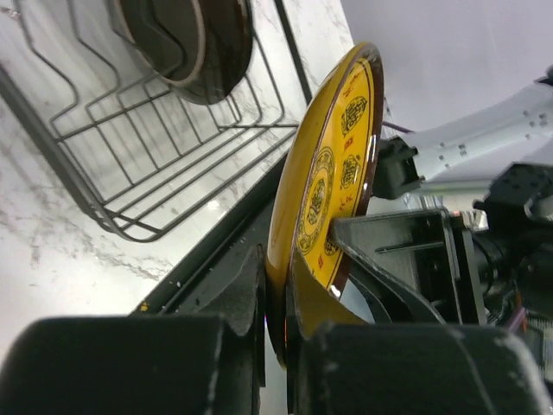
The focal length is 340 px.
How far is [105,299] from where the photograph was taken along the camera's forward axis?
0.309 metres

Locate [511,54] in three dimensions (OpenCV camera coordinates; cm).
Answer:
(42.0, -28.1, 61.0)

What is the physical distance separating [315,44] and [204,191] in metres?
0.349

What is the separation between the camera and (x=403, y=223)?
21.0cm

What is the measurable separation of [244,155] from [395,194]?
0.227 metres

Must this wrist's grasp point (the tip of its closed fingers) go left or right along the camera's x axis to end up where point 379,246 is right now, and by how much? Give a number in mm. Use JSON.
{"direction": "right", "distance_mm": 60}

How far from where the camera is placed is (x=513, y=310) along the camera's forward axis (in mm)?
256

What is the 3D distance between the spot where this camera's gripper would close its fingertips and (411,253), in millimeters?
101

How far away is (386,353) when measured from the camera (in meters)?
0.032

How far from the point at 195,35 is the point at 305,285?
0.750ft

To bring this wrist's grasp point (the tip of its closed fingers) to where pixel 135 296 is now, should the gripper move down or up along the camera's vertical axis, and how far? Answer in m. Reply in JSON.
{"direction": "down", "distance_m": 0.068}

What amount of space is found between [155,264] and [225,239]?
3.87 inches

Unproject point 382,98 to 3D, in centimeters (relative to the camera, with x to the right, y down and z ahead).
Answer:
(5.8, -6.4, 19.4)

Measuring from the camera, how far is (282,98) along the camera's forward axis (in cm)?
50.4

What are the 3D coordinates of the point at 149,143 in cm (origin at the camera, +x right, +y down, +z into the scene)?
(-13.4, -6.6, 34.2)

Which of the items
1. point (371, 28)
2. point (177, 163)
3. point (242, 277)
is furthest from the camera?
point (371, 28)

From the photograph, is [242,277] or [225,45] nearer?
[242,277]

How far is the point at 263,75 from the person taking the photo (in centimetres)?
47.4

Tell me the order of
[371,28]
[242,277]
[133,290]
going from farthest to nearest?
1. [371,28]
2. [133,290]
3. [242,277]

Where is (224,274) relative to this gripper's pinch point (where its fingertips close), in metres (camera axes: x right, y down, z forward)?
(-0.068, 0.061, 0.263)

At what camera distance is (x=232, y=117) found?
42.9 cm

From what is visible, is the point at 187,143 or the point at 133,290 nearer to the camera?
the point at 133,290

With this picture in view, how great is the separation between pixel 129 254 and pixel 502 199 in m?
0.349

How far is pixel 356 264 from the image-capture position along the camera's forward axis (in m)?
0.232

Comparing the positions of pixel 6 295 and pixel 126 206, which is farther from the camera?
pixel 126 206

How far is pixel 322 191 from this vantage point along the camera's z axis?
18.5 centimetres

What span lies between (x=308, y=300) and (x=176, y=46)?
0.255 meters
